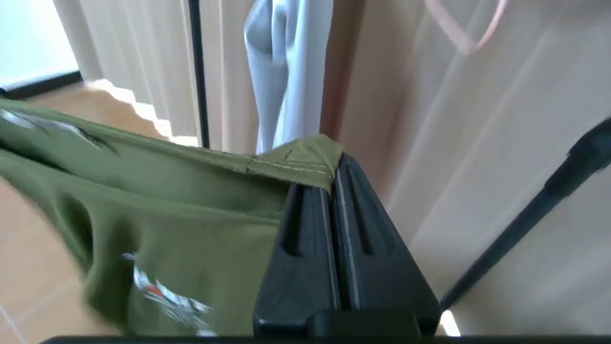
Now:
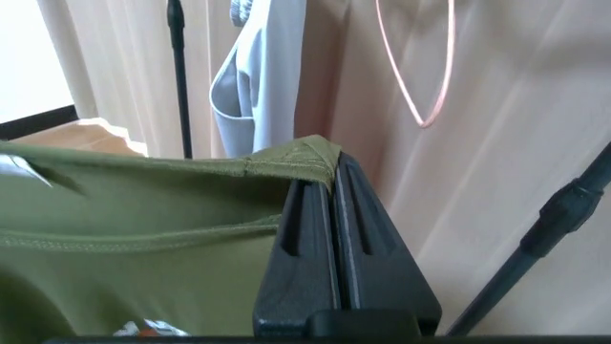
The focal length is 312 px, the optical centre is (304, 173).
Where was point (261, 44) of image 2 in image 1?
out of view
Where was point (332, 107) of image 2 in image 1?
[350, 64]
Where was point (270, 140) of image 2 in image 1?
[304, 85]
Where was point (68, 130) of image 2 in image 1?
[71, 94]
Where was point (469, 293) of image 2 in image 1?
[476, 250]
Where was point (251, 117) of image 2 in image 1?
[285, 61]
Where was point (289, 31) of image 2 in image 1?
out of view
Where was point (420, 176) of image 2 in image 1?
[436, 134]
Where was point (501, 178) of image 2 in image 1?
[519, 134]
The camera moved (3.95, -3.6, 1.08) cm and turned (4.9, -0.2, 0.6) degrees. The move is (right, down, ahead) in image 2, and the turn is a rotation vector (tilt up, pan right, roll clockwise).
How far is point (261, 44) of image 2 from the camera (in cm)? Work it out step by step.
Match in image 1: out of view, so can't triangulate
Estimated depth ~ 32.2 cm
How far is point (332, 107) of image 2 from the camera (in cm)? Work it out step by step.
Match in image 1: (350, 64)
Lens distortion: small
Without the rotation = (350, 64) rotated by (-4.9, 0.2, -0.6) degrees = (349, 93)
Parallax in x = 349 - 332 = 17 px
Pixels from centre = 349 - 304 = 45 px
Depth = (focal length * move right - pixels from centre * move ahead) / parallax = (312 * 3.95 - 45 * 1.08) / 17 = (1232.4 - 48.6) / 17 = 1183.8 / 17 = 69.6 cm
